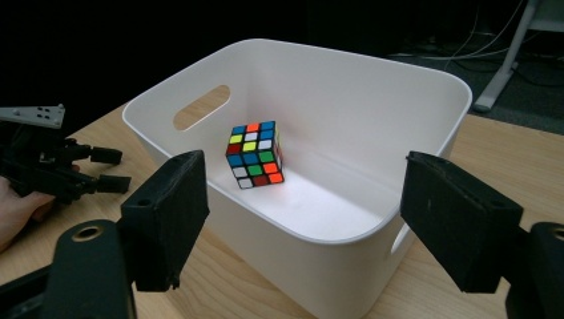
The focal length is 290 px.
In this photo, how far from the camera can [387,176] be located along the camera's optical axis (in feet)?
1.073

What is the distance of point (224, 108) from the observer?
0.366 meters

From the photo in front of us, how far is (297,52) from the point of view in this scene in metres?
0.316

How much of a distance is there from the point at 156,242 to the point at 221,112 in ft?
1.022

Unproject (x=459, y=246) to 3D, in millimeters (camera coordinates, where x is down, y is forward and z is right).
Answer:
(22, 73, 45)

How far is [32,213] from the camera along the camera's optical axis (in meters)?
0.372

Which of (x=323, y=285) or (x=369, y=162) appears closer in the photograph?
(x=323, y=285)

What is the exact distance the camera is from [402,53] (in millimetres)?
1859

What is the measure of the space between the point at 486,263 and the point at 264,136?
287 millimetres

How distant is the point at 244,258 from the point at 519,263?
0.243 m

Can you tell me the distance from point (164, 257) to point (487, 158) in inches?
15.31

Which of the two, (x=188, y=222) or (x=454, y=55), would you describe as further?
(x=454, y=55)

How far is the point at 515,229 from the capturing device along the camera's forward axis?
6.5 cm

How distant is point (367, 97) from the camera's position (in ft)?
0.952

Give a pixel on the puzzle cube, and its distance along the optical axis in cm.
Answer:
(256,154), 32.8 cm

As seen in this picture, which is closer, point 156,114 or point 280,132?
point 156,114

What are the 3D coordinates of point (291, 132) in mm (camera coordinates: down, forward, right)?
(-37, 393, 14)

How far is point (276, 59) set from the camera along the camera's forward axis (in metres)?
0.340
